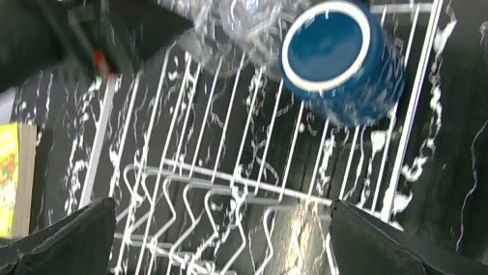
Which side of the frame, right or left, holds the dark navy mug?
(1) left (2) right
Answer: 2
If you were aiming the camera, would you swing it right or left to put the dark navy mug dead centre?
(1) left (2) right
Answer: 2
